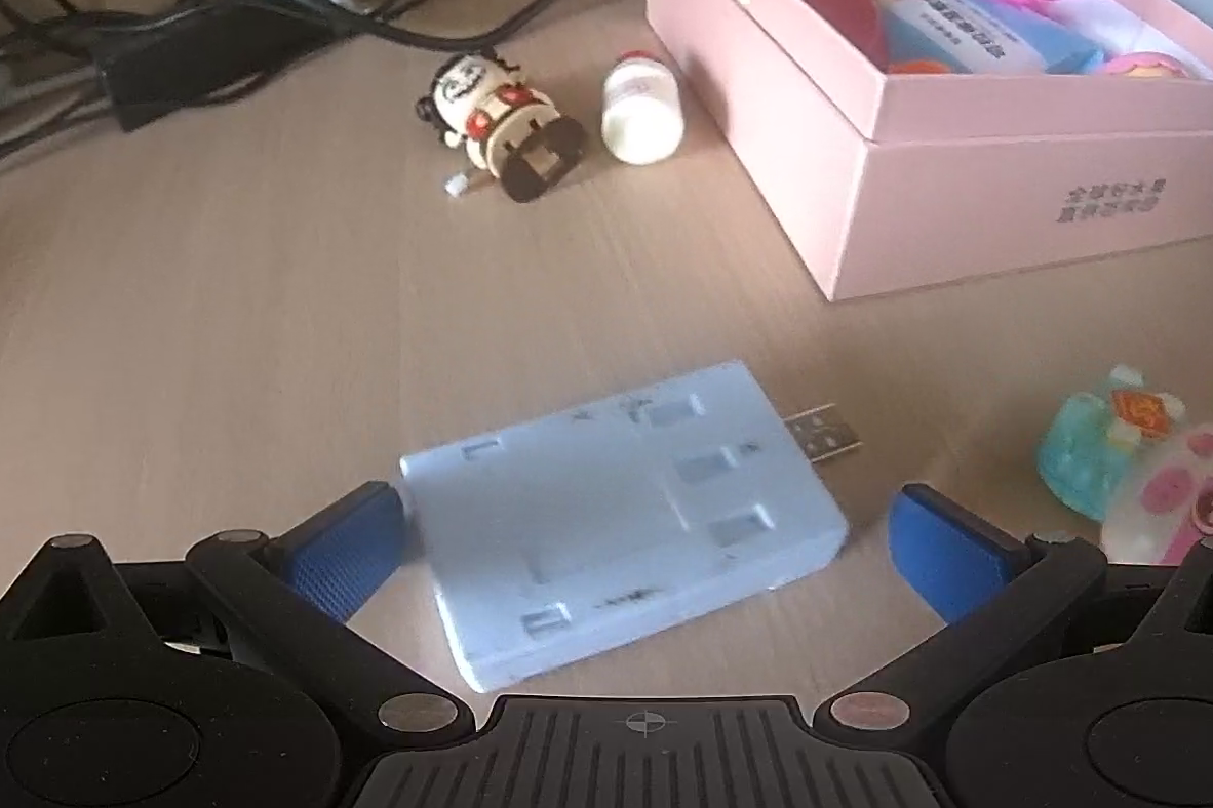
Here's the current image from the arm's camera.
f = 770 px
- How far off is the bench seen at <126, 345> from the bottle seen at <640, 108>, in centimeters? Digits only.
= 17.7
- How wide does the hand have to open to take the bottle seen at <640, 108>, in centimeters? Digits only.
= 2.6
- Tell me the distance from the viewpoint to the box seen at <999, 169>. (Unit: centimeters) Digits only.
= 18.8
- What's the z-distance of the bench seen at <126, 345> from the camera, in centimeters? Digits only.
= 18.9
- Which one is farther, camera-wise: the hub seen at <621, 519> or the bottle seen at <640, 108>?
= bottle
